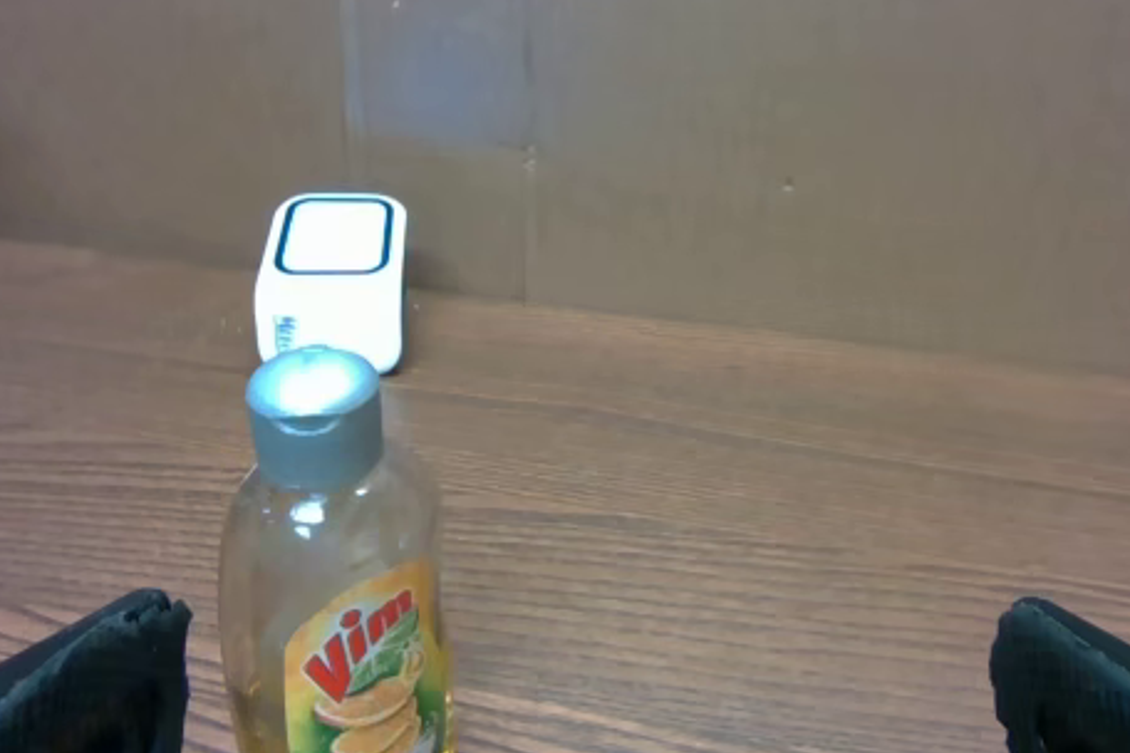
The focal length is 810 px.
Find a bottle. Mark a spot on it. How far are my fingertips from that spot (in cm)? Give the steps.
Where the fingertips would meet: at (608, 636), depth ≈ 9.5 cm
Bottle: at (333, 637), depth ≈ 20.5 cm
Ahead = object depth - fingertip depth = 20.5 - 9.5 = 11.0 cm
Right of the fingertips ≈ -7.1 cm
Down from the fingertips ≈ 4.1 cm
Straight-line distance = √(ahead² + right² + down²) = √(11.0² + (-7.1)² + 4.1²) = 13.7 cm
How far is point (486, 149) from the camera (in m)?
0.612
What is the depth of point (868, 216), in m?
0.578
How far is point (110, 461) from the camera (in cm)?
42.5
